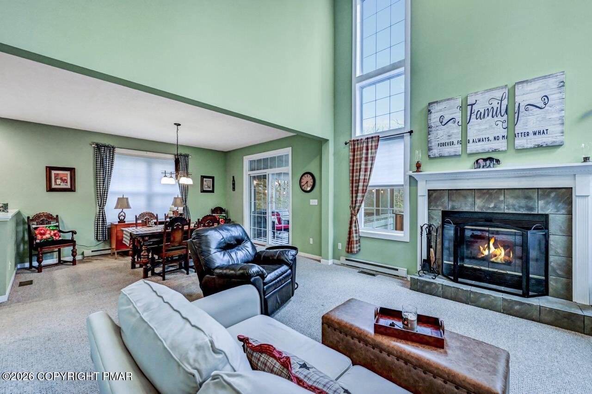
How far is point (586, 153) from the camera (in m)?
2.409
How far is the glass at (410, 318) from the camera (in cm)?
158.2
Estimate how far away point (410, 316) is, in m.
1.535
